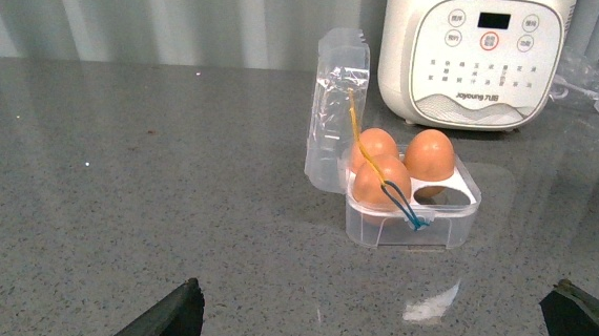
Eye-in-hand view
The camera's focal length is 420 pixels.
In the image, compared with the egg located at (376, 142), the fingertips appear lower.
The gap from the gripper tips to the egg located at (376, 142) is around 0.241 m.
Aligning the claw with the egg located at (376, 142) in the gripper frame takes 0.024 m right and 0.052 m down.
